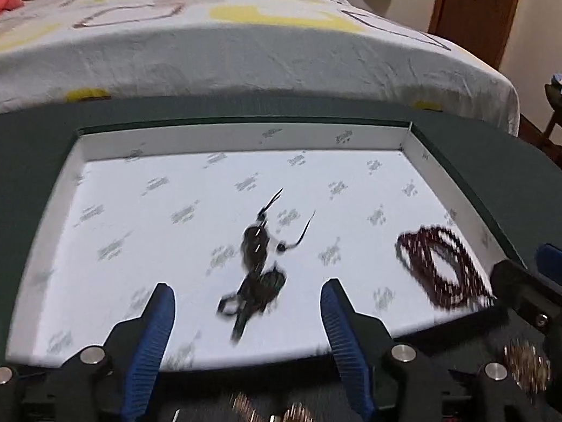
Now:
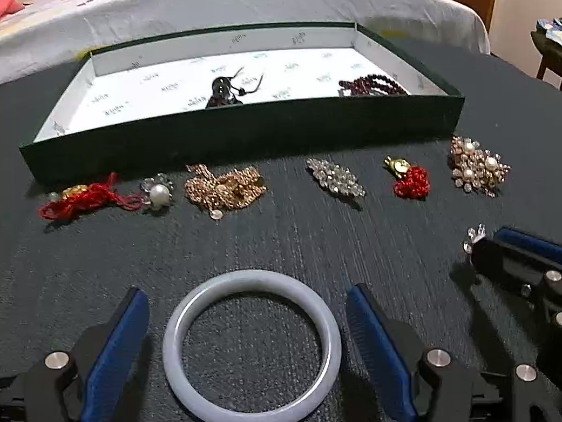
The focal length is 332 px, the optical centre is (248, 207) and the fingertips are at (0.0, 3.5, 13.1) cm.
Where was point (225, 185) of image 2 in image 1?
out of view
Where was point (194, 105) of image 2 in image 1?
[219, 266]
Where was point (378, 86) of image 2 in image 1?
[442, 244]
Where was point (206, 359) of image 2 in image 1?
out of view
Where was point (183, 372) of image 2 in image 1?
out of view
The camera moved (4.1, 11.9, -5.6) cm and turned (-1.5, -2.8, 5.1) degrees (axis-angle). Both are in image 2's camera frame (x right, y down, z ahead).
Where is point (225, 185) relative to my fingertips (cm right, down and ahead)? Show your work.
In image 1: out of view, so can't triangulate
Estimated depth ~ 18.6 cm
Right of the camera = (x - centre x) * depth / focal length = (225 - 248) * 18.6 / 332 = -1.3 cm
Down from the camera = (y - centre y) * depth / focal length = (185 - 207) * 18.6 / 332 = -1.2 cm
Offset = (right, down, depth) - fingertips = (-1.3, -1.2, 18.6) - (0.0, 3.5, 13.1) = (-1.3, -4.7, 5.5) cm
Would the fingertips close on that exact spot? no
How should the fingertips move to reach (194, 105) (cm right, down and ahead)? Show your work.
In image 1: (219, 266)
Lens distortion: small
With the camera's turn undone = (219, 266) rotated by (1.5, 2.8, -5.1) degrees = (240, 259)
Disparity in y = 259 - 105 = 154 px
Pixels from centre = 259 - 207 = 52 px
Depth = (focal length * move down - pixels from centre * move ahead) / disparity = (332 * 11.9 - 52 * (-5.6)) / 154 = (3950.8 - (-291.2)) / 154 = 4242 / 154 = 27.5 cm
Right of the camera ~ -4.7 cm
Down from the camera ~ -8.9 cm
Offset = (right, down, depth) - fingertips = (-4.7, -8.9, 27.5) - (0.0, 3.5, 13.1) = (-4.7, -12.4, 14.4) cm
Would the fingertips close on that exact spot? no
